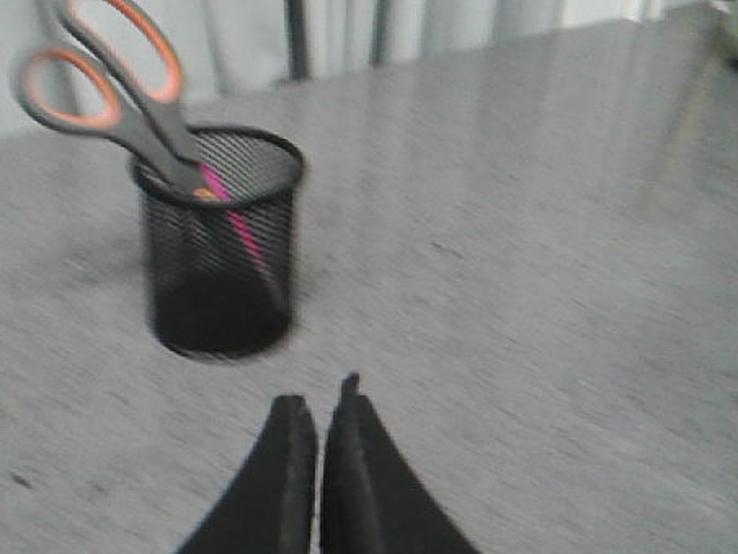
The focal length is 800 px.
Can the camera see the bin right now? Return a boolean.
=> True
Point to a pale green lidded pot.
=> No pale green lidded pot visible
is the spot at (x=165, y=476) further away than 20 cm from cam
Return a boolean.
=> True
